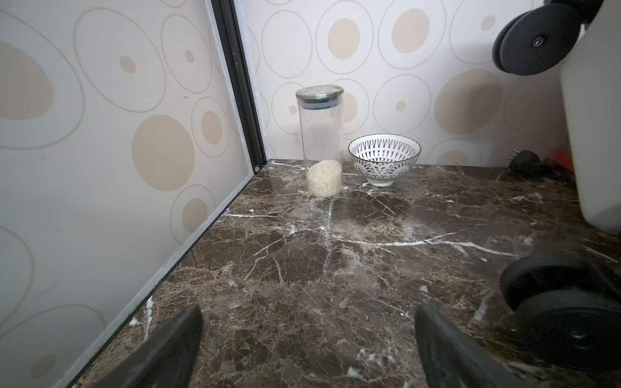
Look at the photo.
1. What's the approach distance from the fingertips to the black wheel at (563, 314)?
Looks like 2.5 centimeters.
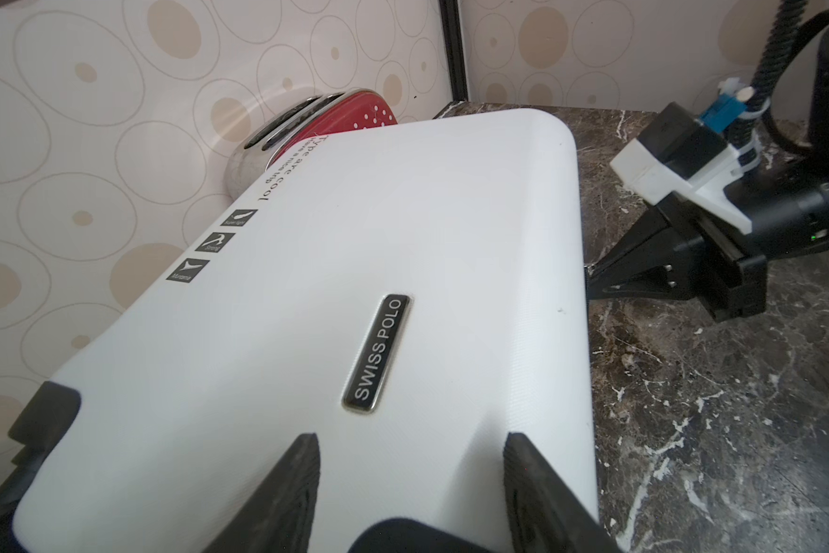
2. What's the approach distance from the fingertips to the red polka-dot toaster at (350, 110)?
Looks like 42.8 centimeters.
